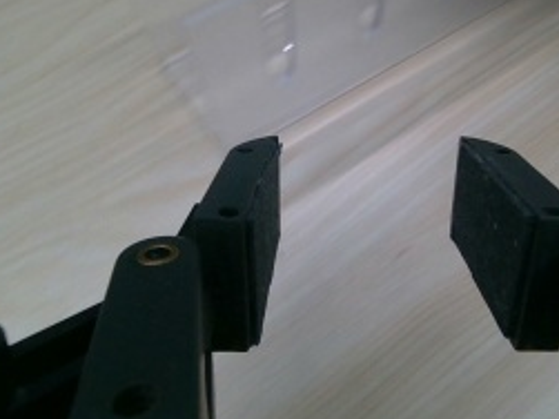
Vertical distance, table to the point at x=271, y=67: 38 mm.
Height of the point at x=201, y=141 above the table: 0 mm.
